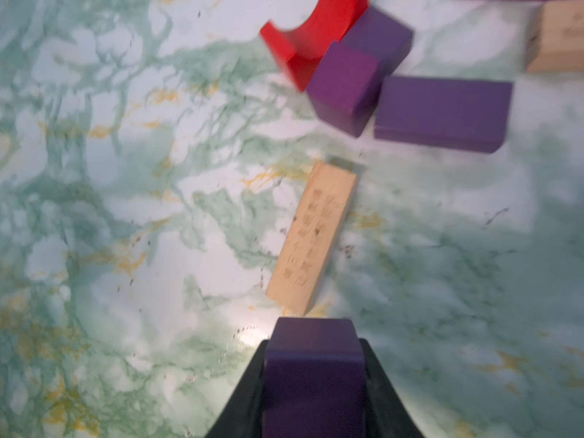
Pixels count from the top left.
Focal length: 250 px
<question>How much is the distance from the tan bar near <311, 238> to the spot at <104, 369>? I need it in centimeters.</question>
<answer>18.3</answer>
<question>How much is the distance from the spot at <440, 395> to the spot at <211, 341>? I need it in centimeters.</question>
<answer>13.2</answer>
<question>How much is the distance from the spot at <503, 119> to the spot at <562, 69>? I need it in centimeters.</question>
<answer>4.1</answer>
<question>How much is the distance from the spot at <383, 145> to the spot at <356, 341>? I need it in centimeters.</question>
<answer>10.4</answer>
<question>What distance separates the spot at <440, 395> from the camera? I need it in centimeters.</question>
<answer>11.8</answer>
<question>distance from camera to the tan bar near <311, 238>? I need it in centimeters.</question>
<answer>13.2</answer>
